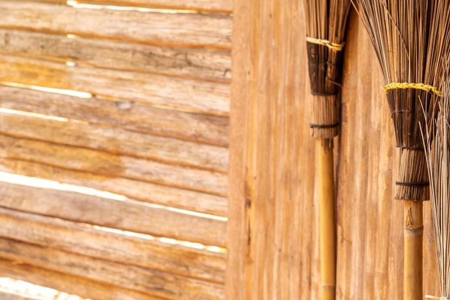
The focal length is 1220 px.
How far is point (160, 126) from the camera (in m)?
2.334
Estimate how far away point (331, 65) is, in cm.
176.5
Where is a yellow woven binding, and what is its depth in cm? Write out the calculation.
Position in the image: (412, 86)
Opposite edges: (382, 87), (440, 91)
Span in pixels = √((440 - 382)² + (91 - 87)²) = 58 px
Actual span ≈ 7.5 cm
Depth = focal length · actual span / span in pixels = 1220 · 7.5 / 58 = 157.8 cm
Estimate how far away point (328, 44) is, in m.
1.755
